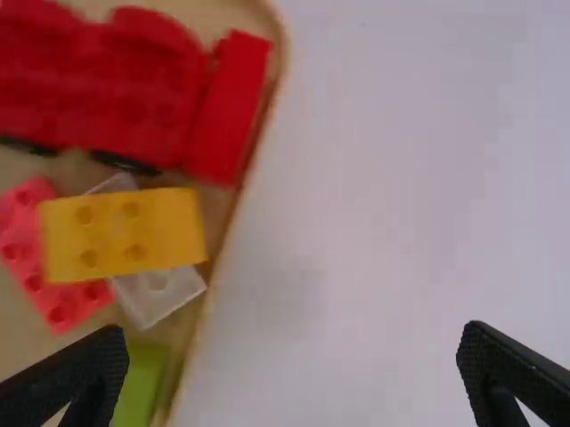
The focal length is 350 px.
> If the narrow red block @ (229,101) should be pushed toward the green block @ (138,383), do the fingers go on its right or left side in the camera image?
right
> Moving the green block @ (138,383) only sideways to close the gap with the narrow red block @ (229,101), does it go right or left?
right
